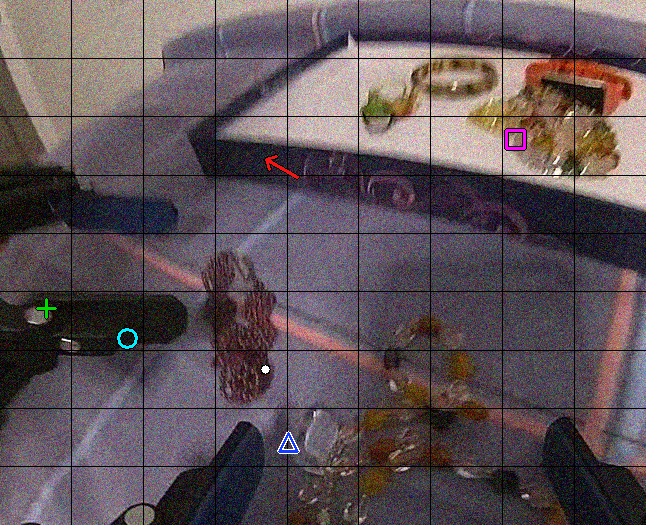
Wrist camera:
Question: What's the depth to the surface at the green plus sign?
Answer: roughly 11 cm

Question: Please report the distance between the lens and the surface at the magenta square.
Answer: roughly 20 cm

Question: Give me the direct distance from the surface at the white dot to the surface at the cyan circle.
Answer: roughly 5 cm

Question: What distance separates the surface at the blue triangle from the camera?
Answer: roughly 13 cm

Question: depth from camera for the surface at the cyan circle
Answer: roughly 13 cm

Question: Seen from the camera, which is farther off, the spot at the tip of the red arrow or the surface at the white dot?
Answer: the spot at the tip of the red arrow

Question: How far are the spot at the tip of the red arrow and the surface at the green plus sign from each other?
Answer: roughly 14 cm

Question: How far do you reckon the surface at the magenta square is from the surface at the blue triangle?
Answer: roughly 18 cm

